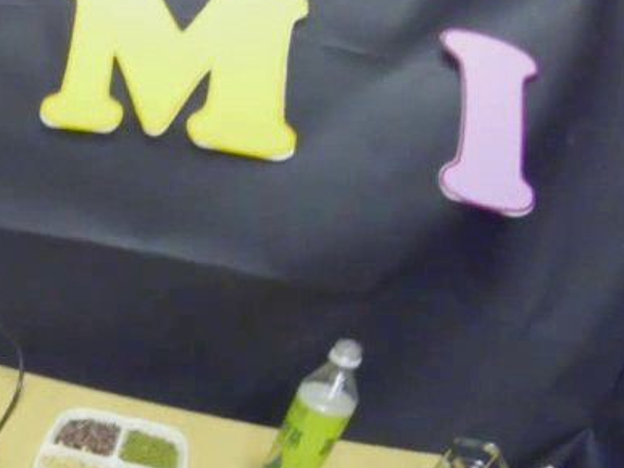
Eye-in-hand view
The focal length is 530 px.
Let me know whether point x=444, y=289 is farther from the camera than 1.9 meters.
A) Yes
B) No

B

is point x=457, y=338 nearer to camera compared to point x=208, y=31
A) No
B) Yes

A

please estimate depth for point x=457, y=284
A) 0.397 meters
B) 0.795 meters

B

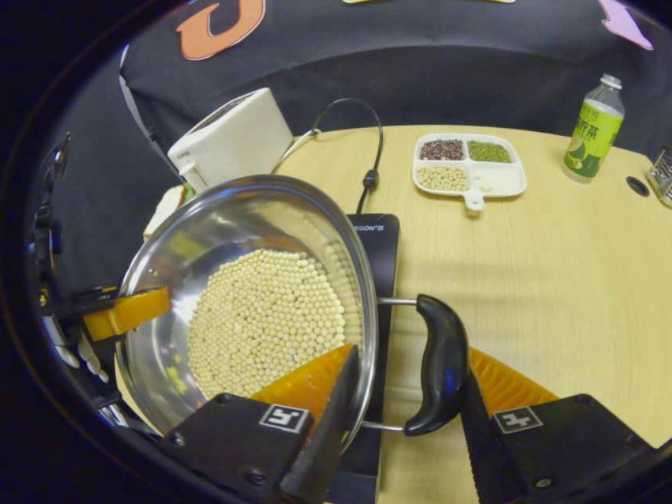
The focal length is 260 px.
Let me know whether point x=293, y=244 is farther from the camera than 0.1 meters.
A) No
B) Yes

B

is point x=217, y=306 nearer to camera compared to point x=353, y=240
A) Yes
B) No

B

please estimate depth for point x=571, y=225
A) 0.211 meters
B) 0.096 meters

A

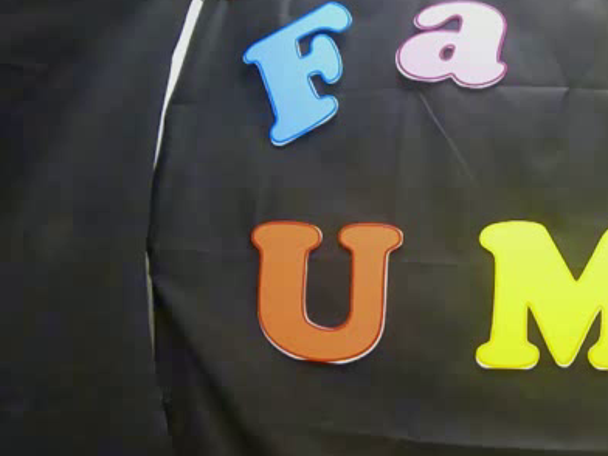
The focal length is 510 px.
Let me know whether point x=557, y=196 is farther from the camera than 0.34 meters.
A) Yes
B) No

A

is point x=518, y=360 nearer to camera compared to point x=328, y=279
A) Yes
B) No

A

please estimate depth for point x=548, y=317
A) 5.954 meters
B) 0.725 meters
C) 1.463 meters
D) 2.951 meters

B

